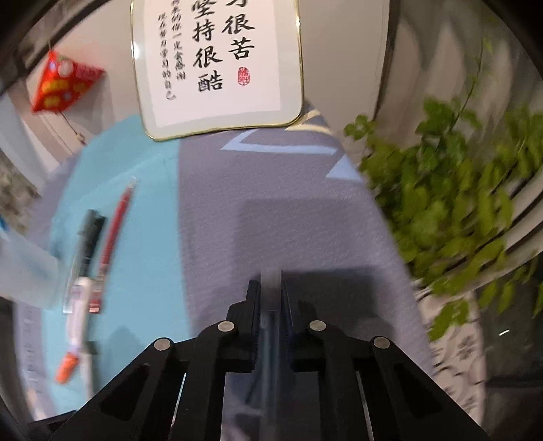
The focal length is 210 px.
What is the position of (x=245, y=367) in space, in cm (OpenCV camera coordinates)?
(-0.9, 5.0, 6.5)

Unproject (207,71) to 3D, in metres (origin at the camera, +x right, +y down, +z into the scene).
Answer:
(-0.063, -0.164, 0.160)

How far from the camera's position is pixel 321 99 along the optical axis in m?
0.540

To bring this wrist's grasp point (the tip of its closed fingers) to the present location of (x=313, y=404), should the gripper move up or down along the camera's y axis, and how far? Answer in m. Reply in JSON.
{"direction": "down", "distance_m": 0.067}

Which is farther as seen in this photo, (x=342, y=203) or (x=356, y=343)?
(x=342, y=203)

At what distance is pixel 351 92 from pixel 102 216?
27.62 inches

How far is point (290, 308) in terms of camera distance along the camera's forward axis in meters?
0.089

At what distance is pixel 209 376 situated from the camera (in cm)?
5.1

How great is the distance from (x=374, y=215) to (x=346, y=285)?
5.8 cm

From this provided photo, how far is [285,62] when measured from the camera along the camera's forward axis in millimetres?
149

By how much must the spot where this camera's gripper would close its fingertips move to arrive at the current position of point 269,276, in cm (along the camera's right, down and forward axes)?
(-0.1, -0.8, 0.3)

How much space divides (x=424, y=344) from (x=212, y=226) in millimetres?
176

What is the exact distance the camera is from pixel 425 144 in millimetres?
251

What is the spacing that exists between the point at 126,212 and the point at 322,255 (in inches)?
7.31

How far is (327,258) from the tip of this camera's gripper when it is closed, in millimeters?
42

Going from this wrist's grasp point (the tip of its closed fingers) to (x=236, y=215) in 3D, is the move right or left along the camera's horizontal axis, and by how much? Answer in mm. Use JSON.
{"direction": "left", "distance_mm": 27}

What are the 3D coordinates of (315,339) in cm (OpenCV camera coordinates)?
(1.8, 4.1, 7.1)

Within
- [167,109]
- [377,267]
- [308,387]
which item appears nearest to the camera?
[308,387]

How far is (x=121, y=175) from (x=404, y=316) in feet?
1.022

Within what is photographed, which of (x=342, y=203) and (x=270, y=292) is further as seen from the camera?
(x=342, y=203)

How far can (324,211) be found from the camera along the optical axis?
14.8 cm

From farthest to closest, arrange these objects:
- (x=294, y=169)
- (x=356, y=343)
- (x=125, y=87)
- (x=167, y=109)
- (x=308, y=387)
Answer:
(x=125, y=87) > (x=167, y=109) > (x=294, y=169) > (x=308, y=387) > (x=356, y=343)

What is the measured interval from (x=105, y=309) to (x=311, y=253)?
18.0cm

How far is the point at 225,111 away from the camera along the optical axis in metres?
0.188

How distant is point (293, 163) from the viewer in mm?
172

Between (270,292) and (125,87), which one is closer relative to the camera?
(270,292)

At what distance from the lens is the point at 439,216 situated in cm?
28.9
